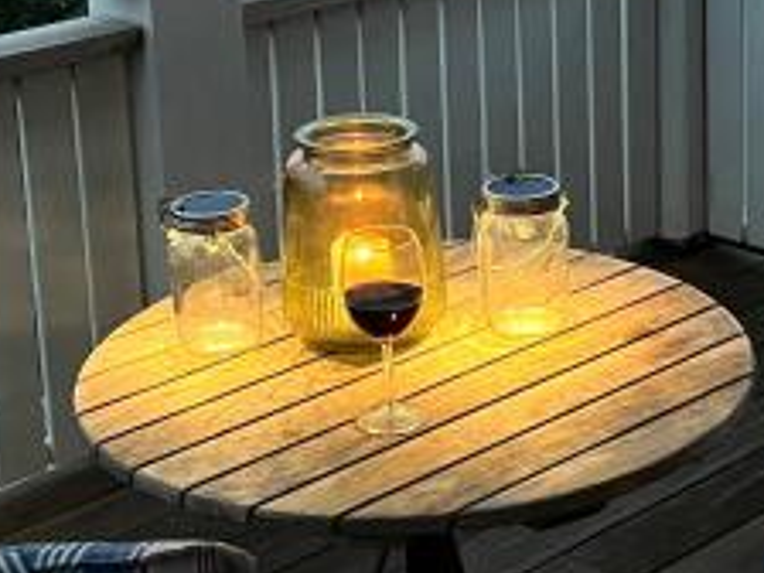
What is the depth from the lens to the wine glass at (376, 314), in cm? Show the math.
Opposite edges: (375, 226), (399, 434)
Actual span parallel to the image plane: about 25.8 cm
Apparent span = sqrt((399 - 375)^2 + (434 - 226)^2) = 209 px
Focal length: about 2000 px
Distance = focal length * actual span / apparent span = 2000 * 25.8 / 209 = 246.9 cm
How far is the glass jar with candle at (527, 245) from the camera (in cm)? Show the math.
Opposite edges: (518, 172), (525, 336)
Actual span parallel to the image plane: about 22.3 cm
Apparent span = sqrt((525 - 518)^2 + (336 - 172)^2) = 164 px
Distance = focal length * actual span / apparent span = 2000 * 22.3 / 164 = 272.0 cm
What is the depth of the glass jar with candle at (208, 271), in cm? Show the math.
Opposite edges: (204, 189), (225, 353)
Actual span parallel to the image plane: about 22.1 cm
Apparent span = sqrt((225 - 204)^2 + (353 - 189)^2) = 165 px
Distance = focal length * actual span / apparent span = 2000 * 22.1 / 165 = 267.9 cm
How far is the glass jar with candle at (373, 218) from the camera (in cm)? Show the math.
Opposite edges: (362, 113), (362, 352)
Actual span parallel to the image plane: about 31.0 cm
Apparent span = 352 - 113 = 239 px
Distance = focal length * actual span / apparent span = 2000 * 31.0 / 239 = 259.4 cm
